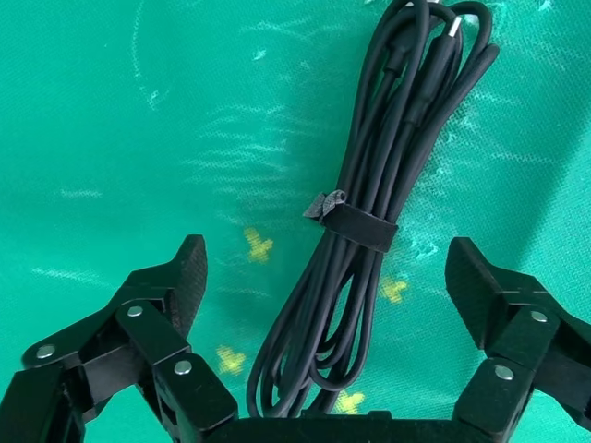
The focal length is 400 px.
* **pixel (x=242, y=352)-pixel (x=144, y=18) closer to camera:** pixel (x=144, y=18)
* **sensor-to-pixel (x=232, y=372) distance:** 0.23 m
* **pixel (x=516, y=249) depth from viewpoint:** 0.20 m
